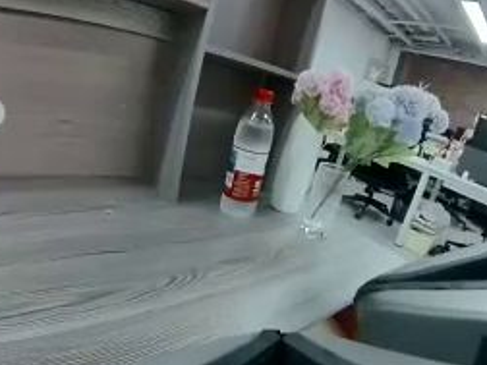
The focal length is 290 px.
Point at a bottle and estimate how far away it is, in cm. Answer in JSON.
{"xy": [248, 153], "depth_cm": 48.1}
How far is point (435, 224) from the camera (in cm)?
239.1
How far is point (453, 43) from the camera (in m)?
4.478
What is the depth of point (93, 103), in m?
0.459
